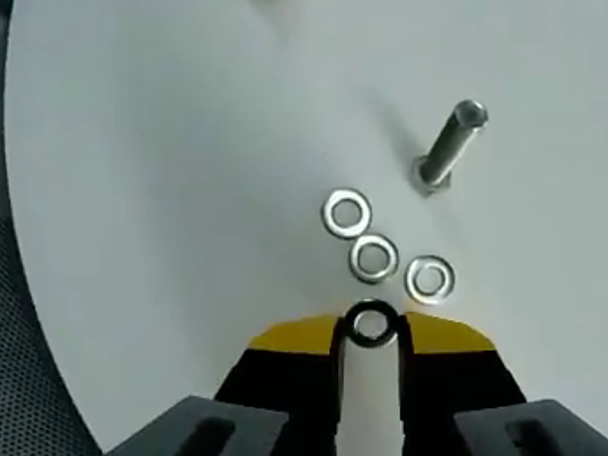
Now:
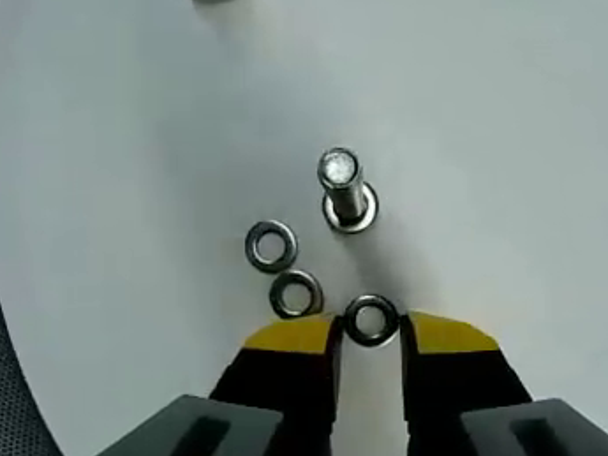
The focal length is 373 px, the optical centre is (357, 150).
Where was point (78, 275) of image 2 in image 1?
[129, 265]
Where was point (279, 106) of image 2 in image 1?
[340, 91]
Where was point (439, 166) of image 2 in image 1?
[487, 142]
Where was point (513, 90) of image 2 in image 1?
[542, 77]
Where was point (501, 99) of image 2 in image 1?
[532, 85]
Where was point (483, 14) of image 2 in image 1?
[511, 12]
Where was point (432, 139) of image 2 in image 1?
hidden
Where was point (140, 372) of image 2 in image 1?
[203, 360]
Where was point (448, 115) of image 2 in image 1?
[490, 98]
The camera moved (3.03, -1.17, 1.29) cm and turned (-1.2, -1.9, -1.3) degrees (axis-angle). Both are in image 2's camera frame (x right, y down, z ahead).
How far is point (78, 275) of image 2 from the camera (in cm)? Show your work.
Same point in image 1: (129, 265)
Lens distortion: too large to triangulate
Depth: about 12.6 cm
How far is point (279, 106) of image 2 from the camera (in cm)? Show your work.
Same point in image 1: (340, 91)
Lens distortion: small
With the camera's turn undone = (340, 91) rotated by (1.2, 1.9, 1.3) degrees = (354, 83)
Shift in x = 354 - 279 = 75 px
Pixels from centre = 354 - 357 = -3 px
Depth = (focal length * move right - pixels from centre * move ahead) / shift = (373 * 3.03 - (-3) * 1.29) / 75 = (1130.19 - (-3.87)) / 75 = 1134.06 / 75 = 15.1 cm
